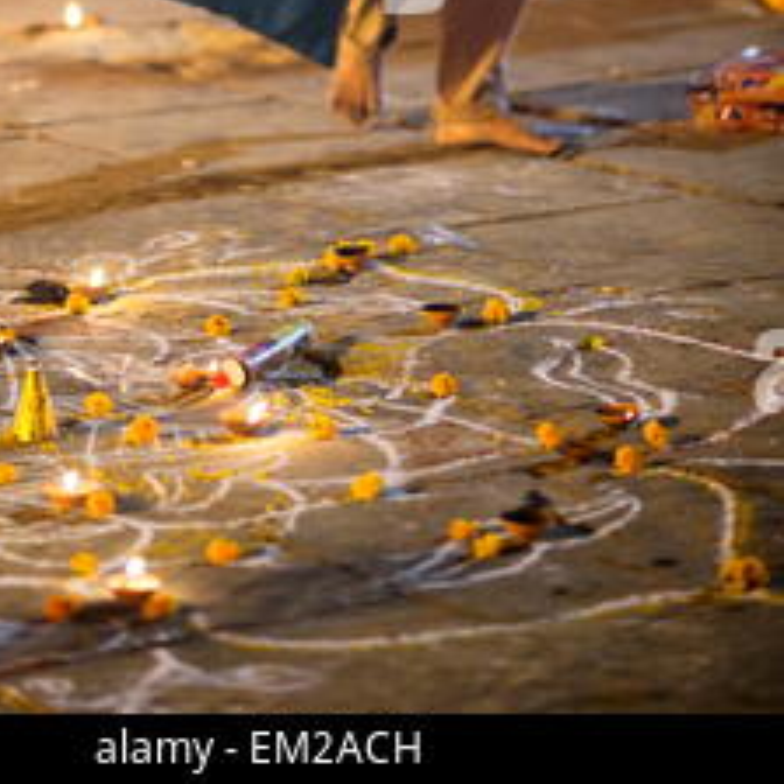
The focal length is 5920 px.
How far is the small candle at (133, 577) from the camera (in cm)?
724.2
